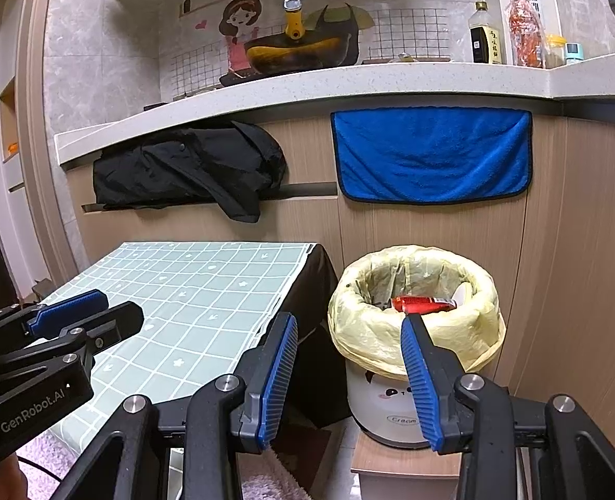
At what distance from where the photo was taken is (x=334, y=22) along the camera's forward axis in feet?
3.052

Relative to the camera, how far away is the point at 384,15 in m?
0.867

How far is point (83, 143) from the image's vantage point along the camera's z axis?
74.3 cm

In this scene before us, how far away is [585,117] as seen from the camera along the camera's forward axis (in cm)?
30.1

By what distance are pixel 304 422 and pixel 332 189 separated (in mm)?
639

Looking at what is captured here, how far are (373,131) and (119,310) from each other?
493 millimetres

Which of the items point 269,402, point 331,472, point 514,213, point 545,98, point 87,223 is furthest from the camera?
point 87,223

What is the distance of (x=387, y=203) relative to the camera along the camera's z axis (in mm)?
571

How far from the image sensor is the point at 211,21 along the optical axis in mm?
1049

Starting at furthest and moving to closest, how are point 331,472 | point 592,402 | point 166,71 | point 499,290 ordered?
point 166,71
point 331,472
point 499,290
point 592,402

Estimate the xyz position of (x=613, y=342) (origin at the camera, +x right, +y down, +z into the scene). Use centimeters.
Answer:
(37.2, 12.2, 24.6)

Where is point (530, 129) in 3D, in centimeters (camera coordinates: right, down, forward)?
(38.2, -21.0, 42.9)

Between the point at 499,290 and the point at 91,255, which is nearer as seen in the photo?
the point at 499,290

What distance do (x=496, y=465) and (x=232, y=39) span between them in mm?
1390

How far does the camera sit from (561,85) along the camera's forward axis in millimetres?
329

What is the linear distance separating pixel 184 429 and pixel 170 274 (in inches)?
23.12

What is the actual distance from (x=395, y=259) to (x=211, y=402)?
1.660ft

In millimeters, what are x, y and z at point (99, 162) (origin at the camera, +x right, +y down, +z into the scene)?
(-627, -246, 778)

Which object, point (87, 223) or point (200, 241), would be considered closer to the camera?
point (200, 241)

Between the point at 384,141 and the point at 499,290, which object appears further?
the point at 499,290

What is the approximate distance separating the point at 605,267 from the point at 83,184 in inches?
50.12

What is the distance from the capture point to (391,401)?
1.406 ft

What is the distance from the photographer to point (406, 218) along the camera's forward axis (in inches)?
22.73
